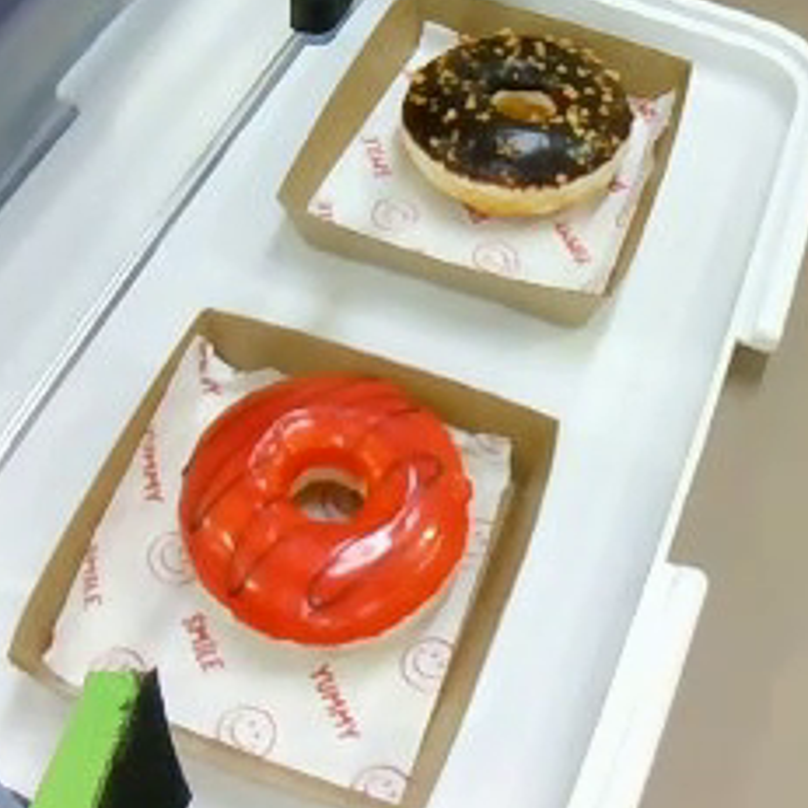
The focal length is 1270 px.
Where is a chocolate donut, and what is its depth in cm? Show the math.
Pixel: (515, 120)
Edges: (404, 124), (631, 124)
Span in the image = 631 - 404 = 227 px
Real span: about 9.2 cm
Distance = focal length * real span / span in the image = 1270 * 9.2 / 227 = 51.5 cm
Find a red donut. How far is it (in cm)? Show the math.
Pixel: (316, 578)
Edges: (228, 605), (424, 409)
Span in the image = sqrt((424 - 228)^2 + (605 - 409)^2) = 277 px
Real span: about 8.8 cm
Distance = focal length * real span / span in the image = 1270 * 8.8 / 277 = 40.3 cm
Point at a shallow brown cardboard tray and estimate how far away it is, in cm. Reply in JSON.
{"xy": [246, 341], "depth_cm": 43.2}
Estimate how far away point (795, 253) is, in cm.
47.6
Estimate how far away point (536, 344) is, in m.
0.47
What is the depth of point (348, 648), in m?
0.39
